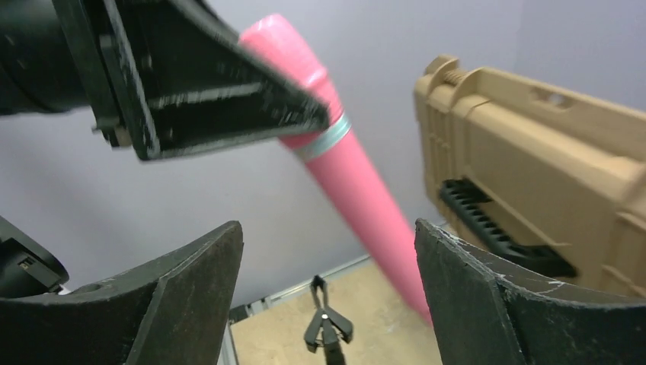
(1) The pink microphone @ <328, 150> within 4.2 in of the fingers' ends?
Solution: yes
